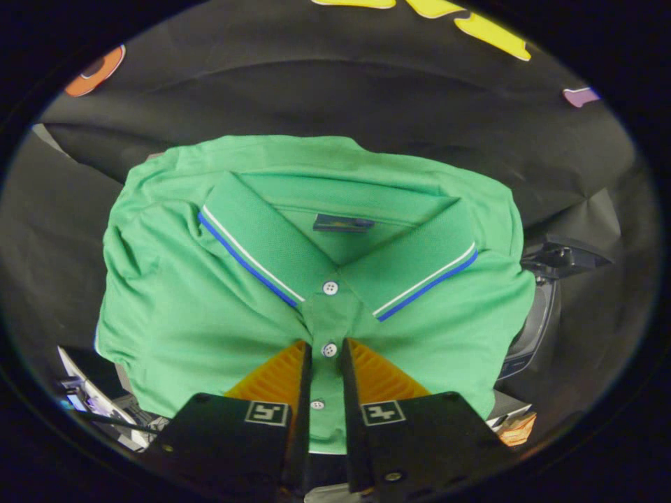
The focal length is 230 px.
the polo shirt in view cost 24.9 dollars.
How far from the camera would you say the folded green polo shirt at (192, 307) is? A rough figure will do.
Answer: 15 cm.
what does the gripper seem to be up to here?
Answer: handling or folding a piece of clothing
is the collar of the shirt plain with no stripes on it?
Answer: no, the collar has a white stripe and a blue stripe along its edge.
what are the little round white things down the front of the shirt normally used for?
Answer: they're buttons, used to fasten the front of the shirt closed.
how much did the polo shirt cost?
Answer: 24.9 dollars
